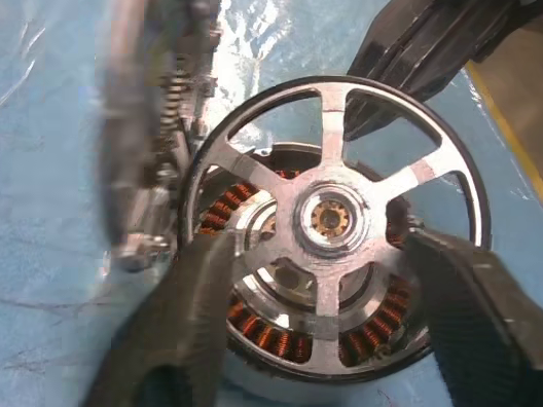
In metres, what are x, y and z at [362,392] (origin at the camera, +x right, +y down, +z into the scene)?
(0.033, 0.068, 0.143)

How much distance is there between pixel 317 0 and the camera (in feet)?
1.074

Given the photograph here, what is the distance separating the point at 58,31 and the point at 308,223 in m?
0.215

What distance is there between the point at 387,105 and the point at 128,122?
0.074 m

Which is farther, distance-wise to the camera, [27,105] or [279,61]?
[279,61]

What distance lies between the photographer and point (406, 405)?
5.62 inches

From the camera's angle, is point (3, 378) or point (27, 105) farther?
point (27, 105)

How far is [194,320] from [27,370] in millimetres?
91

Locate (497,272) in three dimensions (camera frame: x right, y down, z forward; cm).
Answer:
(4.2, 1.3, 7.3)

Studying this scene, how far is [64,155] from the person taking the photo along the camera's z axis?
178 mm

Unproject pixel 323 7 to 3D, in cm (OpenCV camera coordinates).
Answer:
(4.2, -15.7, 32.1)

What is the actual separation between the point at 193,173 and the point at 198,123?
2.4 centimetres

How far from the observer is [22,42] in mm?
220

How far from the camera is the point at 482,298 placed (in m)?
0.069

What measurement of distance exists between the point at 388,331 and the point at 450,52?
90 millimetres

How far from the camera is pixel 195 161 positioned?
0.375ft

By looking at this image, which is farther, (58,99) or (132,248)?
(58,99)

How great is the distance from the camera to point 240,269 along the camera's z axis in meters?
0.107

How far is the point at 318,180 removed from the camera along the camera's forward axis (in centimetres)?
10.3

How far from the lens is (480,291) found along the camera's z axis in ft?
0.231

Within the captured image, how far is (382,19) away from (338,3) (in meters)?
0.222

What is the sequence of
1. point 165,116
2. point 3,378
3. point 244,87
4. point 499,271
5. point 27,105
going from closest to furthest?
point 499,271
point 165,116
point 3,378
point 27,105
point 244,87

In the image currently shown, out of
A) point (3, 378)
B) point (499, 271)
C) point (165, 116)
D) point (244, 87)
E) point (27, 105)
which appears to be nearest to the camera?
point (499, 271)
